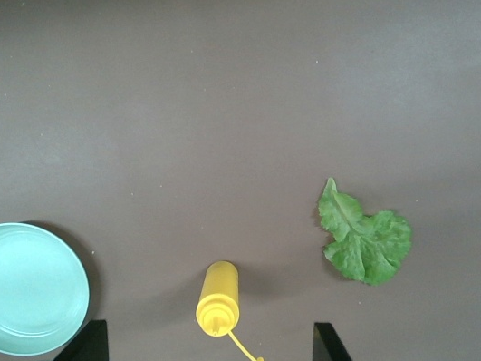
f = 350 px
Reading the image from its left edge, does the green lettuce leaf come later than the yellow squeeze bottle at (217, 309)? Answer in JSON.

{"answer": "yes"}

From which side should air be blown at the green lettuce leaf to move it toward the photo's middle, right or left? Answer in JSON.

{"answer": "right"}

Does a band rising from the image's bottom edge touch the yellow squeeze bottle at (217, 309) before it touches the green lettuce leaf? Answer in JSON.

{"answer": "yes"}

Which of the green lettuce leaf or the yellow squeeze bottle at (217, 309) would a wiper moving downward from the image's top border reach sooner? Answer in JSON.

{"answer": "the green lettuce leaf"}

